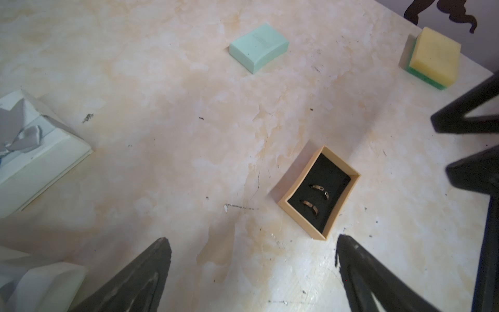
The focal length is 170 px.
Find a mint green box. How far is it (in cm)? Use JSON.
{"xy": [258, 47], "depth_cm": 25.4}
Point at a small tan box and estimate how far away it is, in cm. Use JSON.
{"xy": [324, 151], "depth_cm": 19.8}
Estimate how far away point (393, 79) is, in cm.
29.7
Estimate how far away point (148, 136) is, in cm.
19.4
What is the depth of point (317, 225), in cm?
16.8
